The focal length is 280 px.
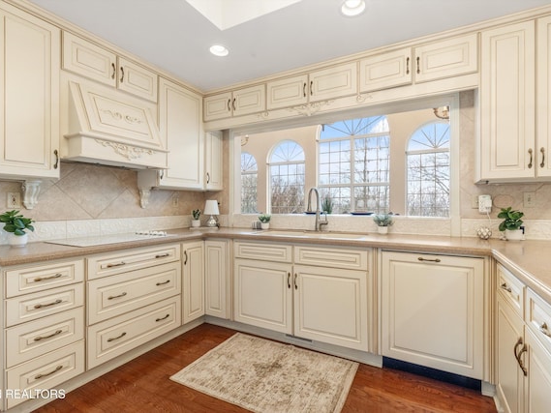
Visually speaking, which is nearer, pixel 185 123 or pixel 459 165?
pixel 459 165

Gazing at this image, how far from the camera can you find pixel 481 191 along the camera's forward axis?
6.93ft

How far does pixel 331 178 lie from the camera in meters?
5.62

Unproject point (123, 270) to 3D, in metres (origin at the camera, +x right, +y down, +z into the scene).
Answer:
(-1.10, 0.46, 2.09)

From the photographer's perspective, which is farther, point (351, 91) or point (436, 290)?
point (351, 91)

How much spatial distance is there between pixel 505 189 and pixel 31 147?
330cm

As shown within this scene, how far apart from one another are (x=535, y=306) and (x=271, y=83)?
252cm

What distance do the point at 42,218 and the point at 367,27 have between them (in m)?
2.74

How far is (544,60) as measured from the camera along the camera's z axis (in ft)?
5.58

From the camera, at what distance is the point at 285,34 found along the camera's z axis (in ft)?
6.78

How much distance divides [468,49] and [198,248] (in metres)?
2.70

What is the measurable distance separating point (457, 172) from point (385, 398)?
1.72 meters

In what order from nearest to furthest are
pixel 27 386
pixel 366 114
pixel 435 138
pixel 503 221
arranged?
1. pixel 27 386
2. pixel 503 221
3. pixel 366 114
4. pixel 435 138

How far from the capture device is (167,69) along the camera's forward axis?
266 cm

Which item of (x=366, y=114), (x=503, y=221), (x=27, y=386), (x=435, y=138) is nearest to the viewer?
(x=27, y=386)

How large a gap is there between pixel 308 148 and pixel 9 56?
4.89 m

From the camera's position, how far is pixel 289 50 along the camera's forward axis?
2284 mm

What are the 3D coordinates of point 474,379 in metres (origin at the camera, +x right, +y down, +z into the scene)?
(1.29, 1.12, 1.76)

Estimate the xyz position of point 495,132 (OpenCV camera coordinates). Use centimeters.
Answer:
(149, -50, 183)

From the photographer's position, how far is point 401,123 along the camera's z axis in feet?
17.9

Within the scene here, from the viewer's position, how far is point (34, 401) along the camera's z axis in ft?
5.49

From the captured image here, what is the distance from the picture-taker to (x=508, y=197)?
2.03m

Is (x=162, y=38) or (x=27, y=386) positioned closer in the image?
(x=27, y=386)
